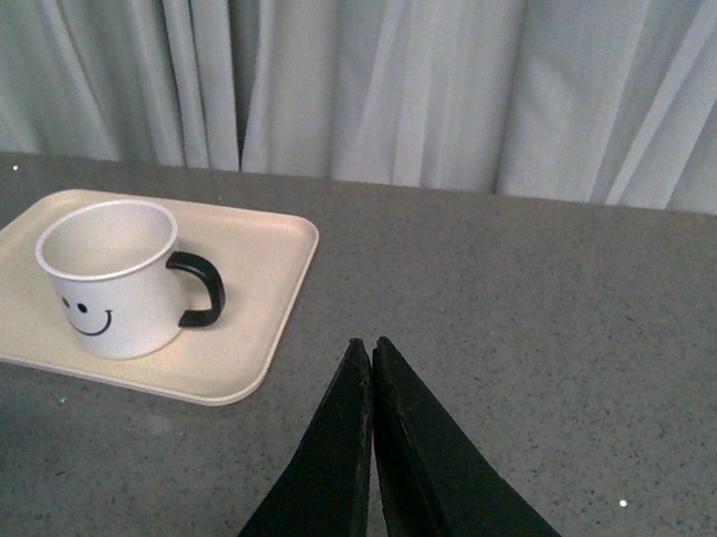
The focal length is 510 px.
The real-world length of the mug comes to approximately 0.120 meters.
Measured across, the mug comes to 0.085 meters.
The distance between the camera and the mug comes out to 0.409 meters.
